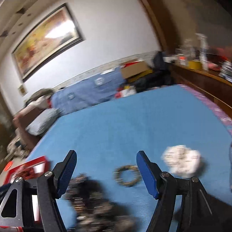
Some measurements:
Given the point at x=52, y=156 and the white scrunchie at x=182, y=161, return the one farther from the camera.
the point at x=52, y=156
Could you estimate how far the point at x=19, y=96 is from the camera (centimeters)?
about 220.3 centimeters
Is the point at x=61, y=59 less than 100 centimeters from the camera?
no
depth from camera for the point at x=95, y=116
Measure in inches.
about 21.7 inches
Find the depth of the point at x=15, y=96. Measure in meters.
about 2.217 meters
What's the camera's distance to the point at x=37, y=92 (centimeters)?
about 174.1 centimeters
